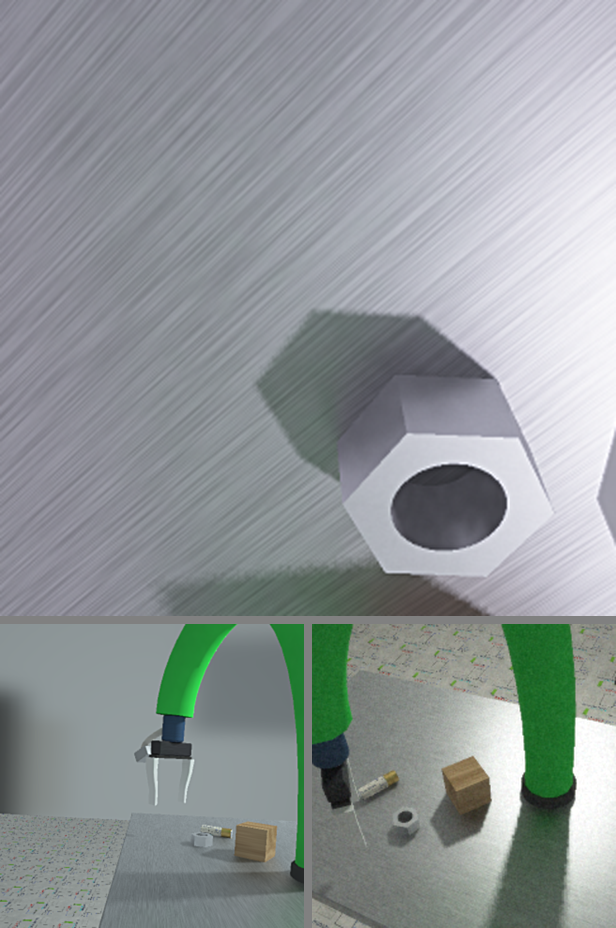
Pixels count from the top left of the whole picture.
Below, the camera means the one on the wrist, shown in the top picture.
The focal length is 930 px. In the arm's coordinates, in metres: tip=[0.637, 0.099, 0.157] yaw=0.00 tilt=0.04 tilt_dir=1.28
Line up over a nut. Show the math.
Nut: pixel (449, 512)
Where the gripper would land: (271, 179)
Offset right in the image: about 0.041 m
Offset up in the image: about -0.077 m
Image right, in the arm's axes = (cos(yaw), sin(yaw)) = (cos(0.00), sin(0.00)) = (1.000, 0.000)
Image up, in the arm's axes = (-sin(yaw), cos(yaw)) = (0.000, 1.000)
Move = offset right * image right + offset up * image up = 0.041 * (1.000, 0.000) + (-0.077) * (0.000, 1.000) = (0.041, -0.077) m
New position = tip + move = (0.637, 0.099) + (0.041, -0.077) = (0.678, 0.022) m
Length of the move = sqrt(0.041^2 + (-0.077)^2) = 0.087 m
Already lined up (within 0.02 m)? 0.087 >= 0.02, so no
